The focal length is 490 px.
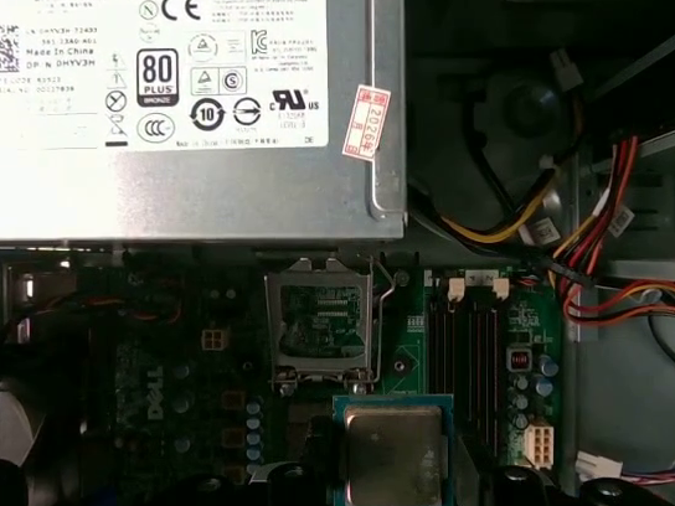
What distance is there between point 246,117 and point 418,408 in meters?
0.101

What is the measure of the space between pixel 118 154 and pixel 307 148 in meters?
0.039

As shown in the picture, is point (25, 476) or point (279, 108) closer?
point (279, 108)

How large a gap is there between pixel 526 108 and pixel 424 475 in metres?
0.191

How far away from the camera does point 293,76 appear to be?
102mm

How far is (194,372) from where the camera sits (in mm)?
245

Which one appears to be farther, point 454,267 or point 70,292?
point 454,267

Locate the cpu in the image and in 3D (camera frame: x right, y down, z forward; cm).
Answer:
(392, 455), at (1.7, 6.4, 15.3)

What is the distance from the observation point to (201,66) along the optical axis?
103 millimetres

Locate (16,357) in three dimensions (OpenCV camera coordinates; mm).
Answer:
(-110, 36, 171)

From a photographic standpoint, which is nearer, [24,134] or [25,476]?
[24,134]

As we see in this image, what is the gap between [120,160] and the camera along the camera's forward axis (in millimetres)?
103

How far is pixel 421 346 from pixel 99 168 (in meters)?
0.179

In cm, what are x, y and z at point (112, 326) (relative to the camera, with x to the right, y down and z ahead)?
(-11.0, 3.6, 24.3)

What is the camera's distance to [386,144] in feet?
0.333

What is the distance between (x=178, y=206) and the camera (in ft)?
0.339

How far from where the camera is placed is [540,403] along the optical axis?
0.238 metres

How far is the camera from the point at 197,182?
103 millimetres

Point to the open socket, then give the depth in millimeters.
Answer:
(319, 323), 245 millimeters

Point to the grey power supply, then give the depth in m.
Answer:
(170, 98), 0.103 m
